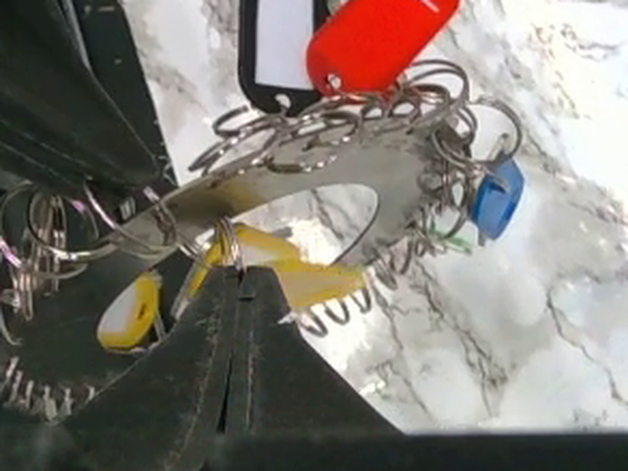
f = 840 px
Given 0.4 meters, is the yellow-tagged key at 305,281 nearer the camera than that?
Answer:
yes
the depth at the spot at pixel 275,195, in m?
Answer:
0.184
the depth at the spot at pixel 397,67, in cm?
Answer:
19.5
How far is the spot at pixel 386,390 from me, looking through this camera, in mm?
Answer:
385
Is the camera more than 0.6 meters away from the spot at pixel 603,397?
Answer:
no
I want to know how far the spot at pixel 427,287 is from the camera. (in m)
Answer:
0.385
